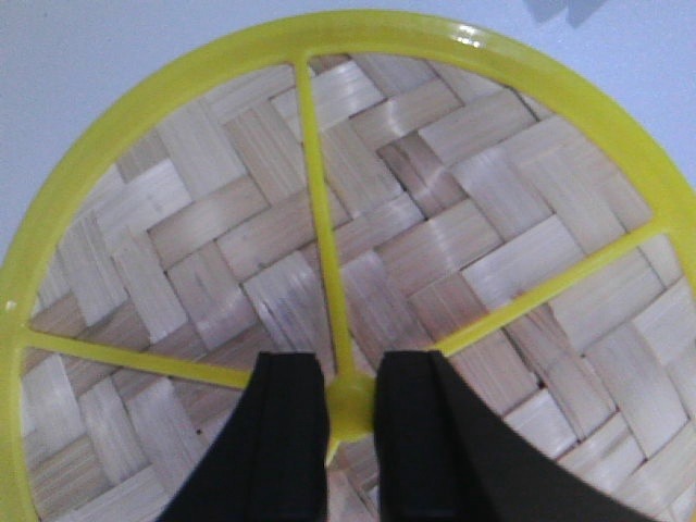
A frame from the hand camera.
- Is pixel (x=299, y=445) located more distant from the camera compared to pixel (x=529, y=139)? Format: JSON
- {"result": false}
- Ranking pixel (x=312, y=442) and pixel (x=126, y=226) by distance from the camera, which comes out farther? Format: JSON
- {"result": "pixel (x=126, y=226)"}
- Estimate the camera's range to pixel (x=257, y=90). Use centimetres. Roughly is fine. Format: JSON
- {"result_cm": 16}
